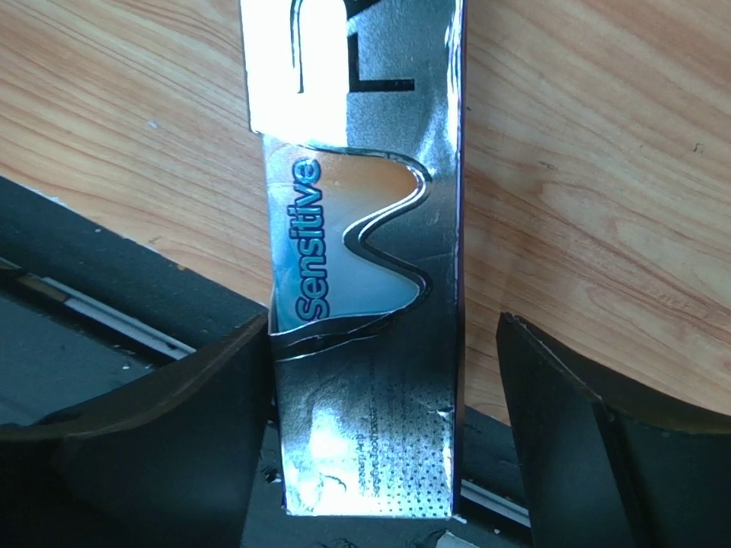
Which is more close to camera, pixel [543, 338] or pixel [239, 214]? Pixel [543, 338].
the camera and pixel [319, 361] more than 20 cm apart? No.
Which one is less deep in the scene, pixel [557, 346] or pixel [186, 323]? Pixel [557, 346].
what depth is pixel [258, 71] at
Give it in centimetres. 10.3 cm.
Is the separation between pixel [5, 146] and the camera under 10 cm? No.
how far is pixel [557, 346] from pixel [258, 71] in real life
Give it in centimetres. 9.0 cm.
